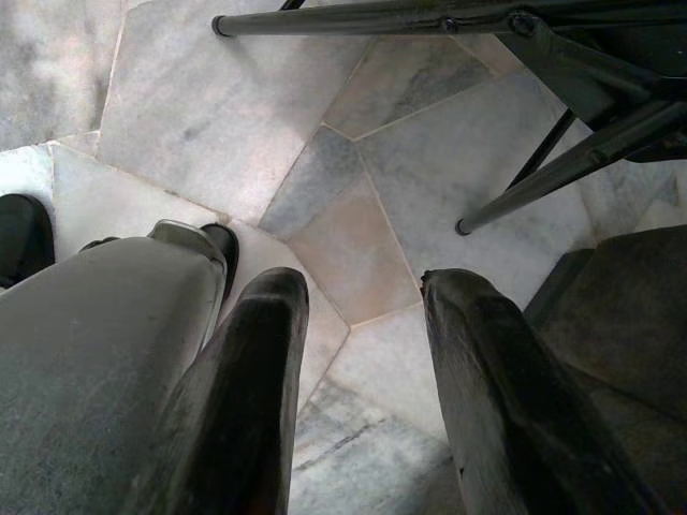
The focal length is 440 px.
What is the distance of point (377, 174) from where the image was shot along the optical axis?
0.641 metres

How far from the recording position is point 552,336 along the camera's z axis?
1.922 ft

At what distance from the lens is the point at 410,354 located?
67.3cm

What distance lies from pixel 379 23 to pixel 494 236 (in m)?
0.463

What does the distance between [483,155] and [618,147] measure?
0.400m

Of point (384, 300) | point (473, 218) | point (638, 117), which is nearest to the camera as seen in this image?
point (638, 117)

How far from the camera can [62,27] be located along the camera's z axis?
57.0 centimetres

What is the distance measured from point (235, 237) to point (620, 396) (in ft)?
1.667

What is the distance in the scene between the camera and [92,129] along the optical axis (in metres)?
0.587

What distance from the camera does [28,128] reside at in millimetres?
577

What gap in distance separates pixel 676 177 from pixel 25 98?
98.5 centimetres

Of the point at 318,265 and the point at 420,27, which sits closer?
the point at 420,27

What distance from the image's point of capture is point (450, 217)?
25.96 inches

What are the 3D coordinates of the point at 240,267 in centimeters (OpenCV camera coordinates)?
(-14.6, 1.9, 63.0)

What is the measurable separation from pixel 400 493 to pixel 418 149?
21.39 inches

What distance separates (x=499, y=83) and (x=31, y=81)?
65.3 centimetres

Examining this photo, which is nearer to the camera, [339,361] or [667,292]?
[667,292]

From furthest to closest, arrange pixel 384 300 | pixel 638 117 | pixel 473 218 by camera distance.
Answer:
pixel 384 300, pixel 473 218, pixel 638 117

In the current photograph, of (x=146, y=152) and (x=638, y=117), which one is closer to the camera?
(x=638, y=117)

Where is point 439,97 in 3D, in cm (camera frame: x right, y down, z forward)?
(14.6, -23.4, 64.1)

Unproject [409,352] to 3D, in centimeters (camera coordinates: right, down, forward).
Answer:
(10.6, 15.2, 67.2)

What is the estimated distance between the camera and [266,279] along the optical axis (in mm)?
86

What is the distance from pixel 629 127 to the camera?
24.9 centimetres
